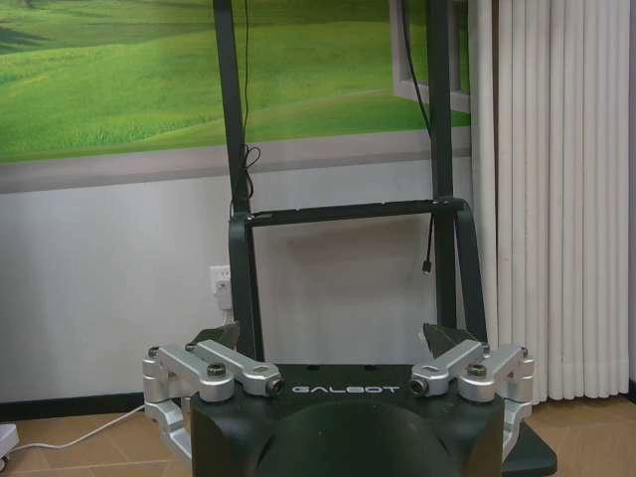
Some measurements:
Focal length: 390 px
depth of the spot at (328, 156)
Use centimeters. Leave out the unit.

109.9

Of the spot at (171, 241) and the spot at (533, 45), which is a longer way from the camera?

spot at (171, 241)

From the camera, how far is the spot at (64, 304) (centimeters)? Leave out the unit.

115.1

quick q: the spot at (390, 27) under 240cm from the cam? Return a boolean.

True

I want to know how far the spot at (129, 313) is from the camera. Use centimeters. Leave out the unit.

115.9

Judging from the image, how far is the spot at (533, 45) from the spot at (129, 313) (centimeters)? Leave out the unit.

130.3

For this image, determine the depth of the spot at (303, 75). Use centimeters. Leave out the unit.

106.5

